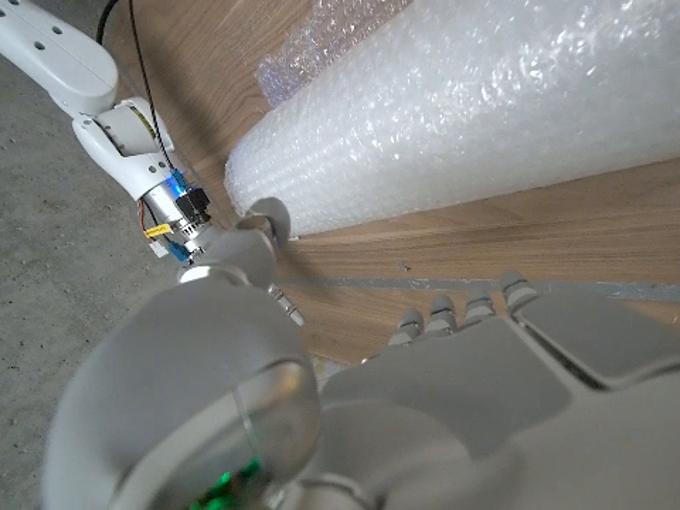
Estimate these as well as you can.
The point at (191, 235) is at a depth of 45 cm.
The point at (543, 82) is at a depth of 15 cm.
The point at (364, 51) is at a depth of 22 cm.
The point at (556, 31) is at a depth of 14 cm.
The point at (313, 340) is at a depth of 84 cm.
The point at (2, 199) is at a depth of 64 cm.
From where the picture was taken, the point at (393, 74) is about 20 cm away.
